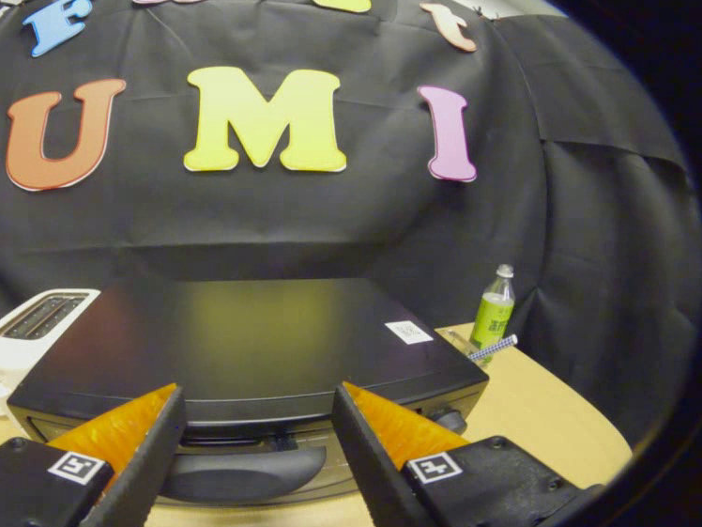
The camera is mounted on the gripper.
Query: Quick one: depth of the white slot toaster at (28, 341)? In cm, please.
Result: About 16.7 centimetres from the camera.
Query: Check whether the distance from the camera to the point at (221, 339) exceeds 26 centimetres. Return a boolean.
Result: False
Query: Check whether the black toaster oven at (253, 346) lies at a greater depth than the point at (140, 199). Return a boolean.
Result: False
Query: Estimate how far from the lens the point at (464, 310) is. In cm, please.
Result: Roughly 85.4 centimetres.
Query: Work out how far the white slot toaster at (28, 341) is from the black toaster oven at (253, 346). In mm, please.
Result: Best guess: 248 millimetres.
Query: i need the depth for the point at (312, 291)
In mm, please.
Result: About 330 millimetres.
